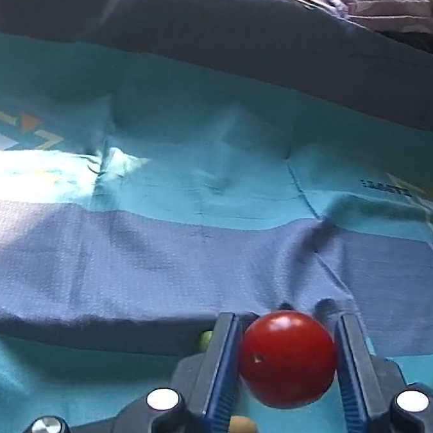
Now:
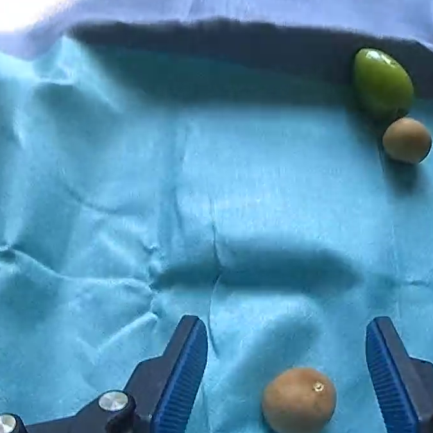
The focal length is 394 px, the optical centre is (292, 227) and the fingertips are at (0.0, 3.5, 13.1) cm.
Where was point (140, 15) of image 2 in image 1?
[32, 303]
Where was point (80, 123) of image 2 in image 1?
[1, 408]
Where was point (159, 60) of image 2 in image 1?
[48, 348]
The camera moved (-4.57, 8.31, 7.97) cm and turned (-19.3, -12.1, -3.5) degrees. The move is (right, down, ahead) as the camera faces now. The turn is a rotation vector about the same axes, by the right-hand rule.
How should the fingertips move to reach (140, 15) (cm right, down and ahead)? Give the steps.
In image 1: (32, 303)
Lens distortion: too large to triangulate
Depth by eye ≈ 19.3 cm
Right of the camera ≈ -8.8 cm
Down from the camera ≈ -12.3 cm
Offset = (right, down, depth) − fingertips = (-8.8, -12.3, 19.3) − (0.0, 3.5, 13.1) = (-8.8, -15.8, 6.2) cm
If I closed now, would that point be between the fingertips? no
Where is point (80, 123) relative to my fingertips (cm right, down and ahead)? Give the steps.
In image 1: (1, 408)
Lens distortion: too large to triangulate
Depth by eye ≈ 16.4 cm
Right of the camera ≈ -10.1 cm
Down from the camera ≈ -5.0 cm
Offset = (right, down, depth) − fingertips = (-10.1, -5.0, 16.4) − (0.0, 3.5, 13.1) = (-10.1, -8.5, 3.3) cm
If I closed now, would that point be between the fingertips? no
